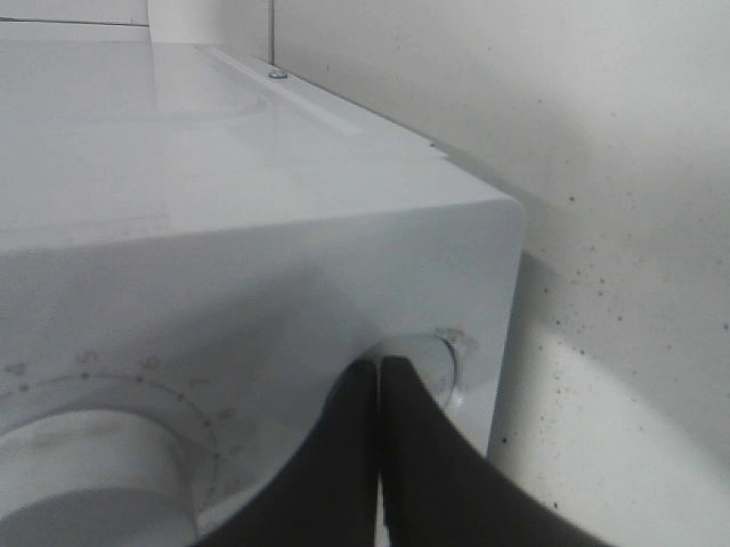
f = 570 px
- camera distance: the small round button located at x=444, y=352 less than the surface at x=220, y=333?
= No.
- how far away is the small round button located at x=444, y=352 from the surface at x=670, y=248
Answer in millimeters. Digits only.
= 49
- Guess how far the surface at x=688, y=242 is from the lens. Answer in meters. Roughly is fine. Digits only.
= 0.11
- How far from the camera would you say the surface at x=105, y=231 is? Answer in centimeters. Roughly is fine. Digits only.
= 9
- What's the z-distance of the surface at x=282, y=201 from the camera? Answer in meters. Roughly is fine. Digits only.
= 0.11
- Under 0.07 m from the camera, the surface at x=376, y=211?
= No.
